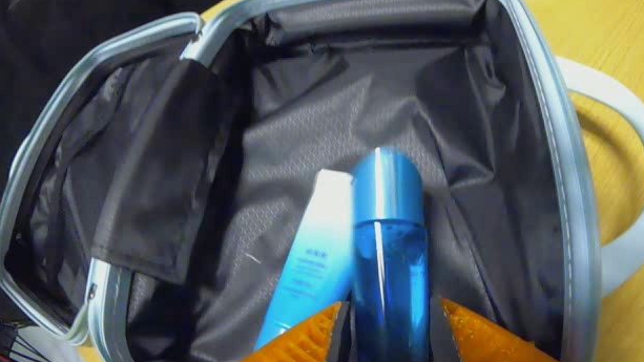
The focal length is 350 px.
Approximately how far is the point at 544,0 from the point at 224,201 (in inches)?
15.00

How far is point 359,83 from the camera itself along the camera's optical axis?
0.814 feet

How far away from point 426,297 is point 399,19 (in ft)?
0.734

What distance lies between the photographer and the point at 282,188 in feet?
0.747

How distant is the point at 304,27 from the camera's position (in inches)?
10.15

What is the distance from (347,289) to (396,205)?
54 millimetres

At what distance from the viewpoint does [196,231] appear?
0.195 m

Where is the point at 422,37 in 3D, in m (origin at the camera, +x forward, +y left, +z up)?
(0.240, -0.077, 0.132)

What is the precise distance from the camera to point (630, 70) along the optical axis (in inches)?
7.51

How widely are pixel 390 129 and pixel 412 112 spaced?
0.021 metres

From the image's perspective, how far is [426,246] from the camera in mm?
137

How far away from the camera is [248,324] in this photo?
18.4 centimetres

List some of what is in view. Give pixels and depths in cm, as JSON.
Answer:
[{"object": "tube", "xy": [310, 265], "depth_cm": 16.2}, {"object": "blue bottle", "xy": [389, 272], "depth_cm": 12.8}, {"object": "suitcase", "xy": [552, 125], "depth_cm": 11.9}]

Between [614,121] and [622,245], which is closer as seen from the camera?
[622,245]

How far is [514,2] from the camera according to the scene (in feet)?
0.508

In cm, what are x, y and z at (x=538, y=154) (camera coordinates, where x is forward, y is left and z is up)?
(13.0, -9.7, 1.3)

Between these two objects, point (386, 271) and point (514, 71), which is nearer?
point (386, 271)

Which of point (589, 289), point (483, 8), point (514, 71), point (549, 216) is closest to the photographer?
point (589, 289)
